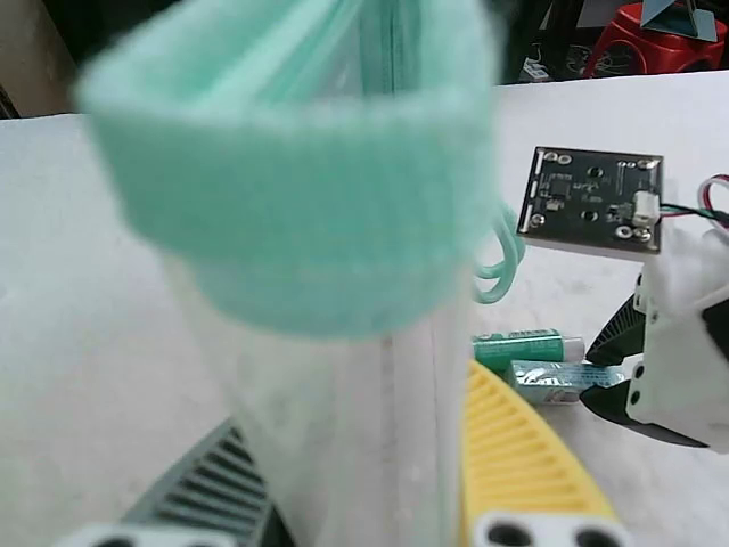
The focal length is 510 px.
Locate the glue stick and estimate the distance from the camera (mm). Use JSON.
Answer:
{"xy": [518, 345], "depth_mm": 273}

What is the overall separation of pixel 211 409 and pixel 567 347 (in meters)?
0.188

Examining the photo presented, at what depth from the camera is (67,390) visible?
26.7 cm

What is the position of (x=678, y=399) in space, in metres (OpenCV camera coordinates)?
(0.109, 0.044, 0.179)

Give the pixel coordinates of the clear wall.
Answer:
(343, 423)

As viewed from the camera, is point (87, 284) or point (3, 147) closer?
point (87, 284)

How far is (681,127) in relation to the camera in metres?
0.457

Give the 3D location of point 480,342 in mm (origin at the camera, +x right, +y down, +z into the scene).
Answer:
(63, 37, 277)

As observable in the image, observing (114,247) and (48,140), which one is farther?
(48,140)

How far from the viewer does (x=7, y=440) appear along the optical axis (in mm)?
247

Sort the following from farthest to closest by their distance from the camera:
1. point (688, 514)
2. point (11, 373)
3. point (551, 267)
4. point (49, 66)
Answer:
point (49, 66) → point (551, 267) → point (11, 373) → point (688, 514)

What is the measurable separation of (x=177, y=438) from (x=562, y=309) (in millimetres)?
225

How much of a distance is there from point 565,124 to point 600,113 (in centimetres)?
4.3

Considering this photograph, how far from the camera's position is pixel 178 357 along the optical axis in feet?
0.922

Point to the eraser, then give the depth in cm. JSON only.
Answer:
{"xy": [558, 377], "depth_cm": 26.2}

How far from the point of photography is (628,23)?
4.797ft

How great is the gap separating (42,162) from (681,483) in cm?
47.5

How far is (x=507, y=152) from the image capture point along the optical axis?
426mm

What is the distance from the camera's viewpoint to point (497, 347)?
0.273 meters

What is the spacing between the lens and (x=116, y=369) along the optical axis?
10.85 inches
